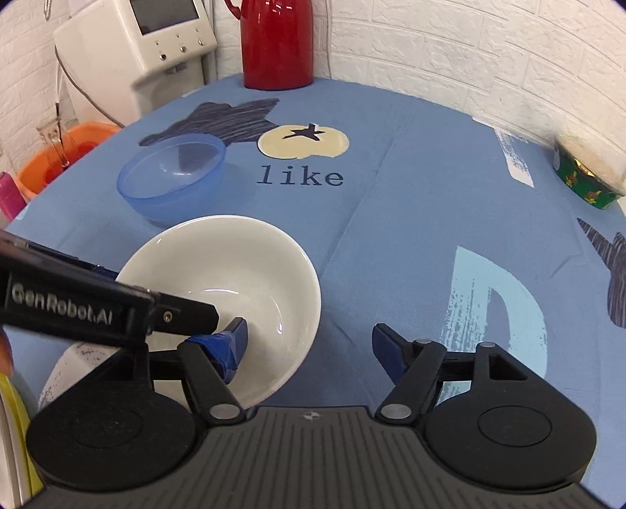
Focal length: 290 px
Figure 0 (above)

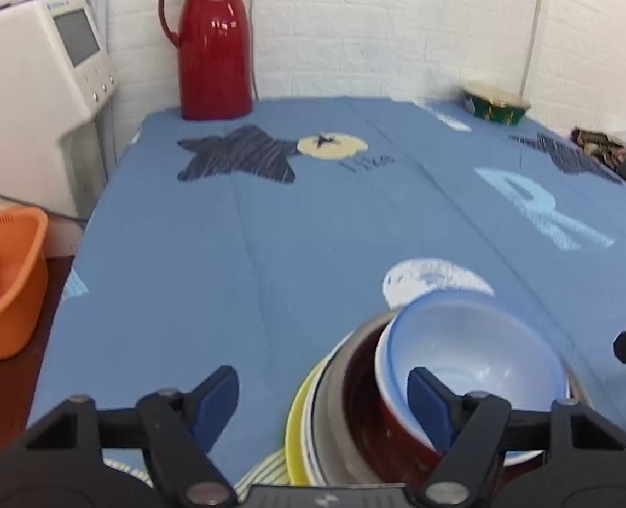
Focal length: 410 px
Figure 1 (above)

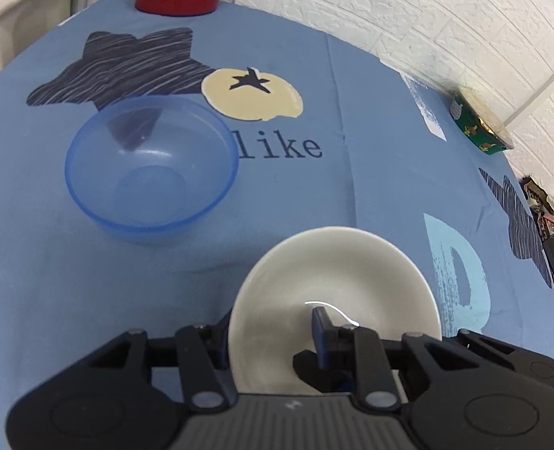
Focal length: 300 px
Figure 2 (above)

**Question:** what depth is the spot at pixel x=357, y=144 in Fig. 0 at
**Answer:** About 322 millimetres.

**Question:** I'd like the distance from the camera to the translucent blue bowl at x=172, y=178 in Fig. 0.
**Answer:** About 270 millimetres.

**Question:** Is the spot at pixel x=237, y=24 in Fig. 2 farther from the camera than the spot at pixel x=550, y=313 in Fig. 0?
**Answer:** Yep.

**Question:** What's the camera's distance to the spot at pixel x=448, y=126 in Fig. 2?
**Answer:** About 430 millimetres.

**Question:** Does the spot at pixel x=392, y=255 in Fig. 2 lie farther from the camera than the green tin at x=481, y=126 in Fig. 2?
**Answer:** Nope.

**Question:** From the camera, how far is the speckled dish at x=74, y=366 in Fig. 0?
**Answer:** About 143 millimetres.

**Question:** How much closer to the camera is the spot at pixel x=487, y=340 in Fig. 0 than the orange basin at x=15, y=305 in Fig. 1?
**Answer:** 261 millimetres.

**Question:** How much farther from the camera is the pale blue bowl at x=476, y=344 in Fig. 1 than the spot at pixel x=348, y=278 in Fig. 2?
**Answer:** 47 millimetres.

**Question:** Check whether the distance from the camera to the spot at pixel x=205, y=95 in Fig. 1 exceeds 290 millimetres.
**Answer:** Yep.

